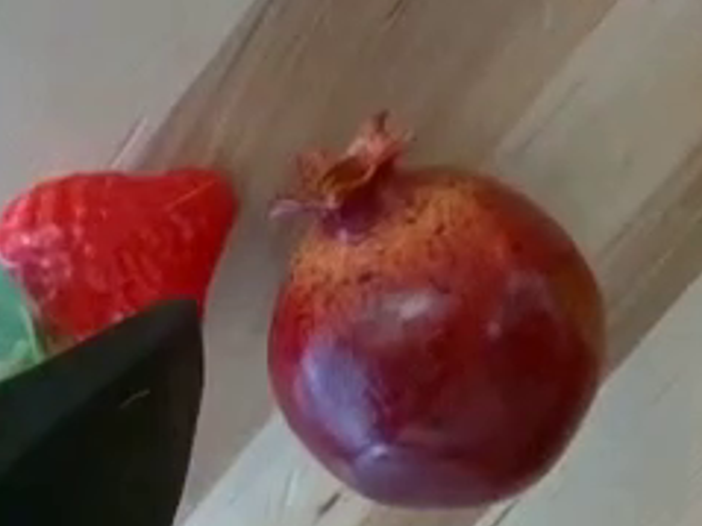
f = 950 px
| range to the dark-red fruit located at x=433, y=333 | 11.8 cm |
| the spot at x=368, y=207 depth from viewpoint | 12.8 cm |
| camera-to-spot at x=74, y=283 distance | 12.8 cm |
